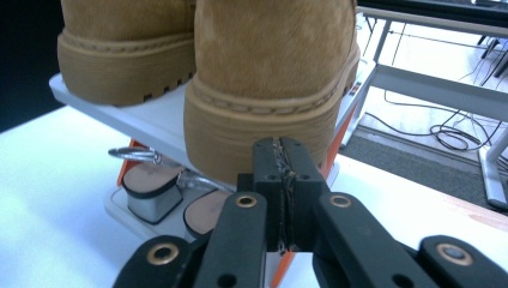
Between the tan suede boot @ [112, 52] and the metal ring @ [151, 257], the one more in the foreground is the metal ring.
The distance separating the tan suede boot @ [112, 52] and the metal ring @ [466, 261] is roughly 8.4 inches.
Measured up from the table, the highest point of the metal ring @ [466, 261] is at 8.6 inches.
